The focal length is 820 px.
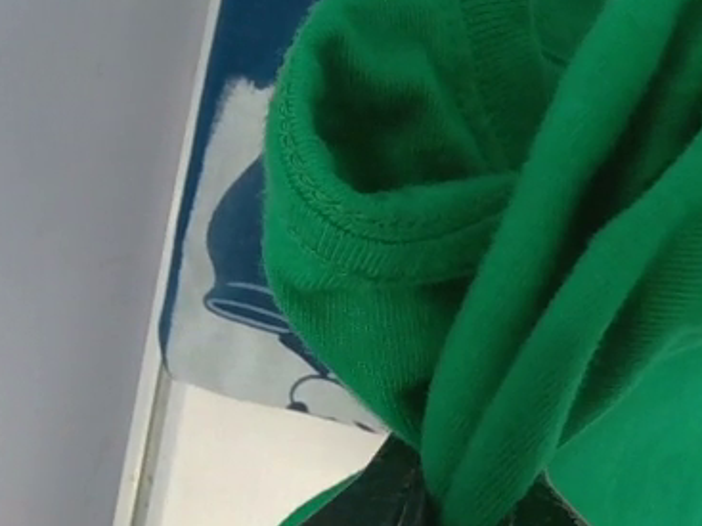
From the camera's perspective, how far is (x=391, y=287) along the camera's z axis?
0.118 m

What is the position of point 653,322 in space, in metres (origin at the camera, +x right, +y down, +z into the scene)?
(0.047, 0.009, 0.122)

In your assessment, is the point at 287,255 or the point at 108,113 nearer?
the point at 287,255

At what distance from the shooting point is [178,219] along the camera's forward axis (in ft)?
1.163

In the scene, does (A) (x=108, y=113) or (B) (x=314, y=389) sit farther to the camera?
(A) (x=108, y=113)

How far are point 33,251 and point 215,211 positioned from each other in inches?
3.62

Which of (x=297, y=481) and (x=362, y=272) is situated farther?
(x=297, y=481)

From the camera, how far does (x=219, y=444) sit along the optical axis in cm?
39.3

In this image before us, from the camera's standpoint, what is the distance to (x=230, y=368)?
0.349 metres

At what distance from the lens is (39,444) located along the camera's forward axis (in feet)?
1.367

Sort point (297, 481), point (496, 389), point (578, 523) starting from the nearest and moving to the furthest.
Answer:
point (578, 523) → point (496, 389) → point (297, 481)

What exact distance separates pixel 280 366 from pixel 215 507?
3.90 inches

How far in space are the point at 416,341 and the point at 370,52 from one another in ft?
0.135

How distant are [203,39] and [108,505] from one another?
0.238m

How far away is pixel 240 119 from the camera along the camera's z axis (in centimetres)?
34.1

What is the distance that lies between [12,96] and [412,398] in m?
0.288

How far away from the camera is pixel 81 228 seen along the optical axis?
0.406m

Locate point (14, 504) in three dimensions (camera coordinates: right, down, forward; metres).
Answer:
(-0.153, 0.112, 0.413)

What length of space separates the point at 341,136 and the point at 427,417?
0.137ft

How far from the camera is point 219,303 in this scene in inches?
13.69

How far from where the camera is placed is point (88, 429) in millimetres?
435

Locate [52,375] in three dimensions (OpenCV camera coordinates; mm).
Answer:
(-135, 53, 412)

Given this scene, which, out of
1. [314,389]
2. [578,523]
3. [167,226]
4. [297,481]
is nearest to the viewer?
[578,523]
